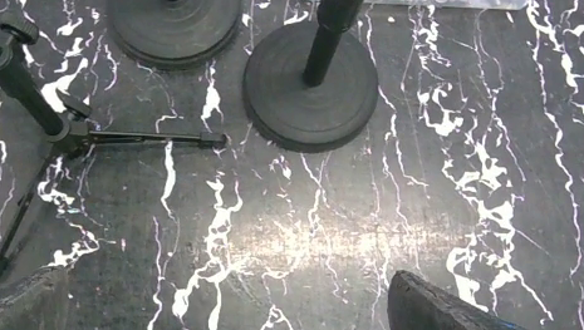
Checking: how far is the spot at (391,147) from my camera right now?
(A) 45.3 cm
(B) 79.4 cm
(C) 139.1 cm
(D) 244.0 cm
(A)
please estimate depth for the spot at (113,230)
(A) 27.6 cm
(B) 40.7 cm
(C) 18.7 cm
(B)
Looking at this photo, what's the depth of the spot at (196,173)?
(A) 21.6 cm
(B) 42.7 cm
(B)
